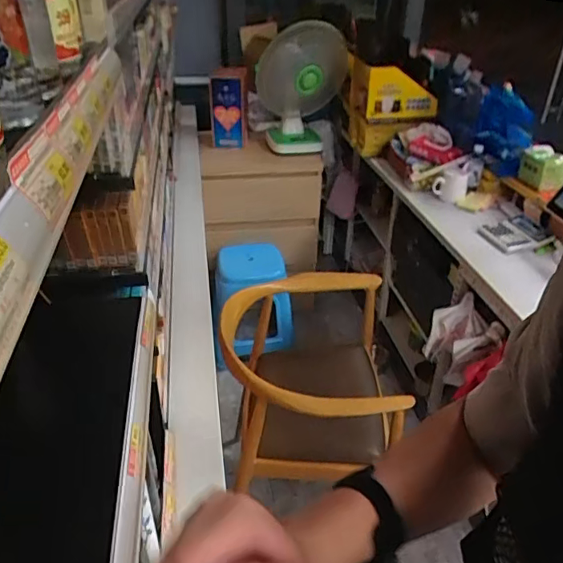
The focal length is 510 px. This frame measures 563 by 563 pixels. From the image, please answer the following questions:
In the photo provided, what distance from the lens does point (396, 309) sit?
79.98 inches

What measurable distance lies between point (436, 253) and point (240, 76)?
867mm

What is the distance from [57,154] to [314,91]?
1.511 meters

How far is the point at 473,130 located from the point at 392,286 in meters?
0.654

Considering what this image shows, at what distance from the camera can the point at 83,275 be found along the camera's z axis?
0.736 m

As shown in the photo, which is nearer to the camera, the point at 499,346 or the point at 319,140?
the point at 499,346

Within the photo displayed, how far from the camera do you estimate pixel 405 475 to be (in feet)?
1.437

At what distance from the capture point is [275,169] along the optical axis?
178.6 cm

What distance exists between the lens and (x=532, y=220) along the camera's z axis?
4.654ft

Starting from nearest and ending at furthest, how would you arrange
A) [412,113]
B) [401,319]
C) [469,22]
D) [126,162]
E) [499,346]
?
[126,162] < [499,346] < [412,113] < [401,319] < [469,22]

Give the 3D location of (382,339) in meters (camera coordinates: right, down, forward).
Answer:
(0.404, 0.231, 2.031)

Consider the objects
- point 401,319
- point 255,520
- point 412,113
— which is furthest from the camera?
point 401,319

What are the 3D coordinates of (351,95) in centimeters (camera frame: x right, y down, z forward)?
(24.6, -65.3, 178.7)

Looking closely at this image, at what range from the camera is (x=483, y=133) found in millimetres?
1528

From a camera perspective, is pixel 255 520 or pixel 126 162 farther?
pixel 126 162

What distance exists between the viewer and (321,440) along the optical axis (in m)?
1.303

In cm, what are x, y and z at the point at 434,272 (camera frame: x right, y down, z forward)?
(52.3, -3.2, 174.8)

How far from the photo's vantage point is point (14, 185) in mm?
236

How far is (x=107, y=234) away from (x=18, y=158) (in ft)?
1.560

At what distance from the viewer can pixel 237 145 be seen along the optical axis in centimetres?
182.1

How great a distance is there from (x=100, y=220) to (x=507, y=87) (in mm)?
1237

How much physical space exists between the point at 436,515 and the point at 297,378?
1.309m
